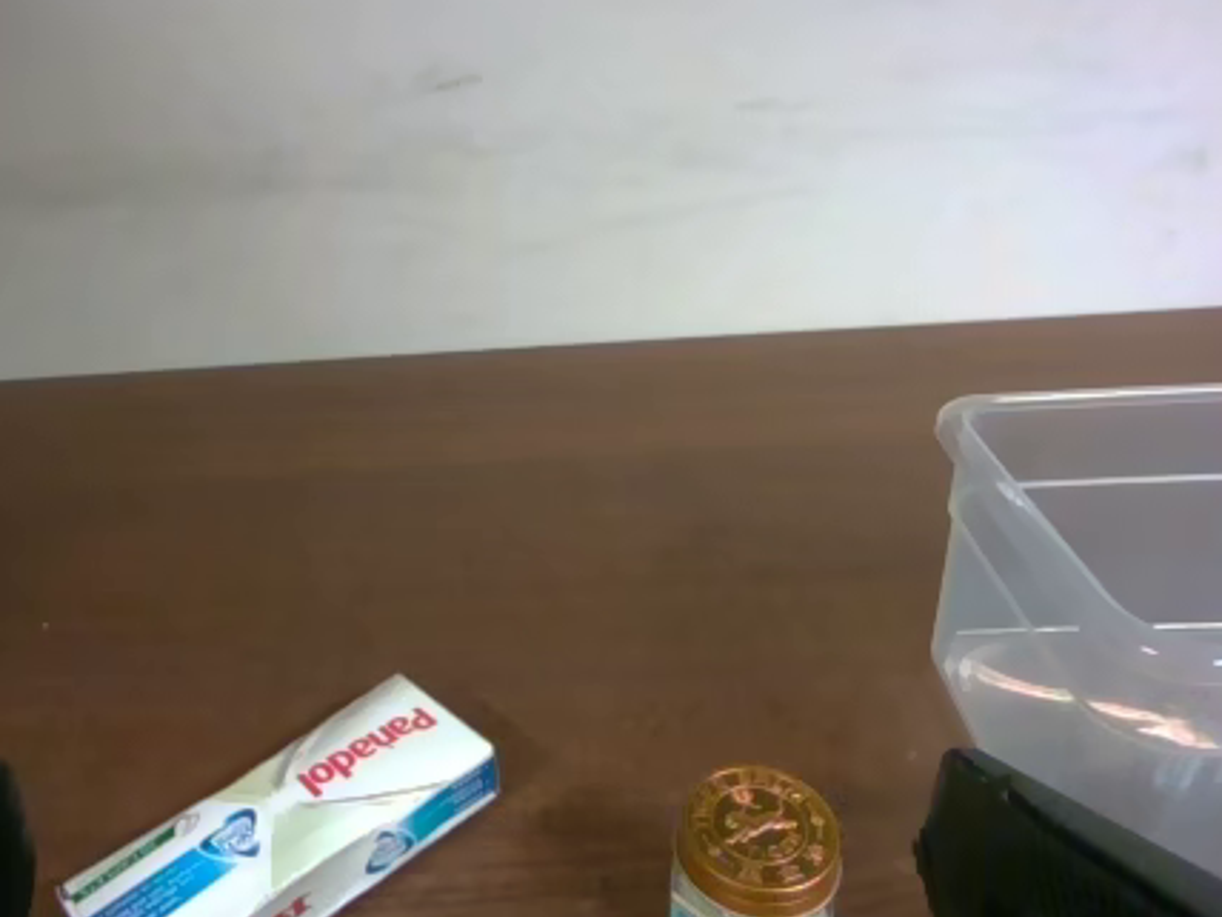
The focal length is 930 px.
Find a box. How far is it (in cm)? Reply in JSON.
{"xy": [192, 907], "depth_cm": 24.3}
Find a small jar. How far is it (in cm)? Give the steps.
Position in the image: (758, 864)
Endpoints: (672, 873), (837, 882)
Size in the image = sqrt((837 - 672)**2 + (882 - 873)**2) = 165 px
Actual size ~ 3.9 cm
Distance = focal length * actual size / size in the image = 930 * 3.9 / 165 = 22.0 cm
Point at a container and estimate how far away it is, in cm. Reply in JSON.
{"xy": [1172, 675], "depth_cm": 21.1}
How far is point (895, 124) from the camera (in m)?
0.551
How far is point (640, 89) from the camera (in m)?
0.545
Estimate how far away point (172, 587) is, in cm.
42.2
